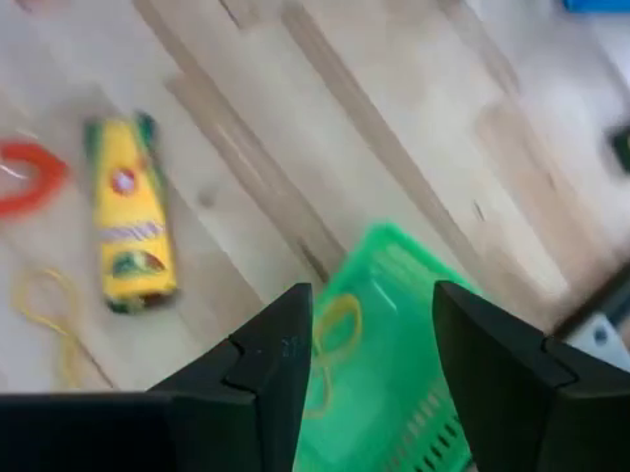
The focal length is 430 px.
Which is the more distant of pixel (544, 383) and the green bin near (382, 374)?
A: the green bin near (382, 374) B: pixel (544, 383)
A
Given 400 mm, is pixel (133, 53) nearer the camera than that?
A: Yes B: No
A
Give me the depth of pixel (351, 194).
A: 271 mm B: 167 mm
A
